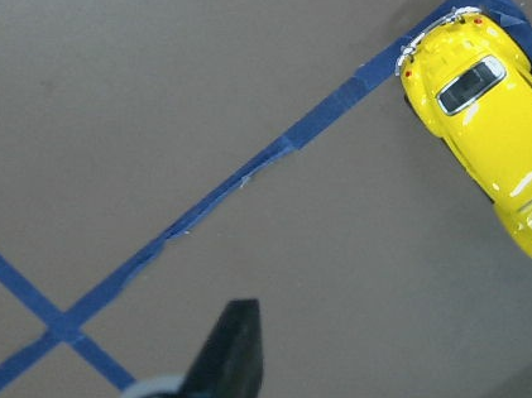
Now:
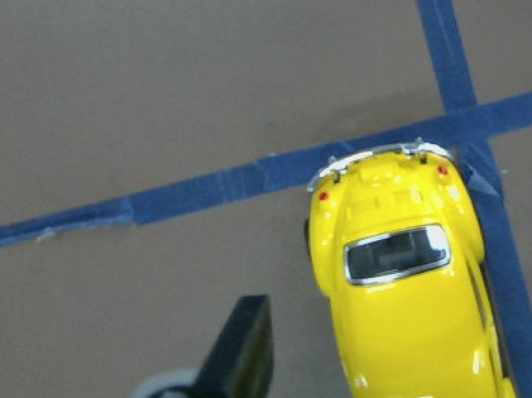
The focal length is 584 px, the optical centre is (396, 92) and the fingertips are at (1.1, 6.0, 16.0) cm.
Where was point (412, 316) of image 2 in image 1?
[497, 118]
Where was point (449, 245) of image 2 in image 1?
[502, 65]
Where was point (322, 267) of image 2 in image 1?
[428, 118]
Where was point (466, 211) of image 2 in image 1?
[506, 41]
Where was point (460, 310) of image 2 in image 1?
[526, 102]
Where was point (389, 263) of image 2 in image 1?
[468, 93]
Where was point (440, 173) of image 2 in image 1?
[477, 24]
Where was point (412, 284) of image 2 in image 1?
[488, 98]
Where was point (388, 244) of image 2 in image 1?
[462, 82]
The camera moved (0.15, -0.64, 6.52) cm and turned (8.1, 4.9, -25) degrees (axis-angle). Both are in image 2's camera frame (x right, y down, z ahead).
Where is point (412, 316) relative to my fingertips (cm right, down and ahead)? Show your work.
In image 1: (497, 118)
Lens distortion: small
Without the rotation = (497, 118) rotated by (-8.1, -4.9, 25) degrees = (411, 229)
Parallax in y = 229 − 316 = -87 px
Pixels from centre = 229 − 92 = 137 px
Depth = (focal length × move down − pixels from centre × move ahead) ÷ parallax = (584 × (-0.64) − 137 × 6.52) ÷ (-87) = (-373.76 − 893.24) ÷ (-87) = -1267 ÷ (-87) = 14.6 cm
Right of the camera = (x − centre x) × depth ÷ focal length = (412 − 396) × 14.6 ÷ 584 = 0.4 cm
Down from the camera = (y − centre y) × depth ÷ focal length = (316 − 92) × 14.6 ÷ 584 = 5.6 cm
Offset = (right, down, depth) − fingertips = (0.4, 5.6, 14.6) − (1.1, 6.0, 16.0) = (-0.7, -0.4, -1.4) cm
Is that point where the fingertips would close? yes
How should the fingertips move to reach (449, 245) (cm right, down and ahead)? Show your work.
In image 1: (502, 65)
Lens distortion: small
Without the rotation = (502, 65) rotated by (-8.1, -4.9, 25) degrees = (437, 182)
Parallax in y = 182 − 245 = -63 px
Pixels from centre = 182 − 92 = 90 px
Depth = (focal length × move down − pixels from centre × move ahead) ÷ parallax = (584 × (-0.64) − 90 × 6.52) ÷ (-63) = (-373.76 − 586.8) ÷ (-63) = -960.56 ÷ (-63) = 15.2 cm
Right of the camera = (x − centre x) × depth ÷ focal length = (449 − 396) × 15.2 ÷ 584 = 1.4 cm
Down from the camera = (y − centre y) × depth ÷ focal length = (245 − 92) × 15.2 ÷ 584 = 4.0 cm
Offset = (right, down, depth) − fingertips = (1.4, 4.0, 15.2) − (1.1, 6.0, 16.0) = (0.3, -2.0, -0.8) cm
Is that point where the fingertips would close? no
